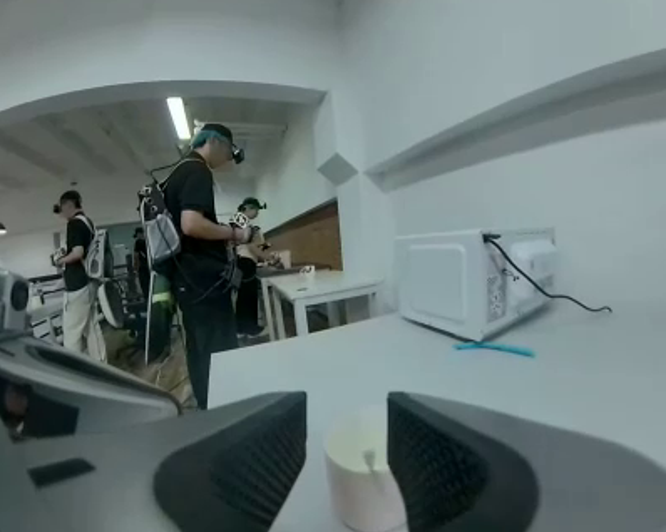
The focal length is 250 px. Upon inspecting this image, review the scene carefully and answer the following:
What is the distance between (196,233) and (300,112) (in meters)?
2.54

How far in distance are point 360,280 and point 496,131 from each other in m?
1.07

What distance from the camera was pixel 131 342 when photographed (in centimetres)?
260.1

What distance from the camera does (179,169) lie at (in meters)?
1.04

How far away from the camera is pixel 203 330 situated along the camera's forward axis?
1.08 metres

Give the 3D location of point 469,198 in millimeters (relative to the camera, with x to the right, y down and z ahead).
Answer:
(640, -321, 1086)

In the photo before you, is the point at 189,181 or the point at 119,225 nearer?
the point at 189,181

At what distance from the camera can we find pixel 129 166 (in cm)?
395.2

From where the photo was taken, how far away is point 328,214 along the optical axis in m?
2.63

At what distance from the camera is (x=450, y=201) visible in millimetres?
1187

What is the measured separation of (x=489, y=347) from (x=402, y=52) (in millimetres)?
1494

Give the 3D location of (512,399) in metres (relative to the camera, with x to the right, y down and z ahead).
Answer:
(0.270, 0.200, 0.306)

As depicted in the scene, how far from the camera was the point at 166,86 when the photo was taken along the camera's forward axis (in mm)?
1239

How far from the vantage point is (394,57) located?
3.912 feet

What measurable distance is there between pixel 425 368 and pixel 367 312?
4.362ft

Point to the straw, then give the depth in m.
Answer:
[372, 459], 0.159 m

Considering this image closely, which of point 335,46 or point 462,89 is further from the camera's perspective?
point 335,46

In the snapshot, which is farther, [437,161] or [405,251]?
[437,161]
